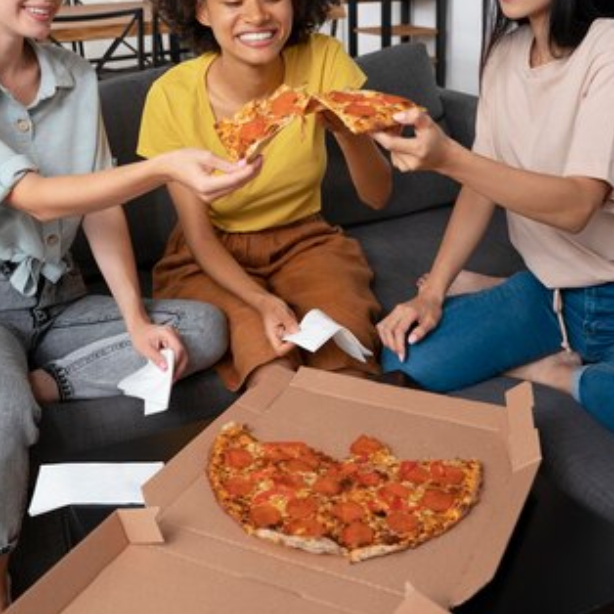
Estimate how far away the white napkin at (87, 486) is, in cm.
121.6
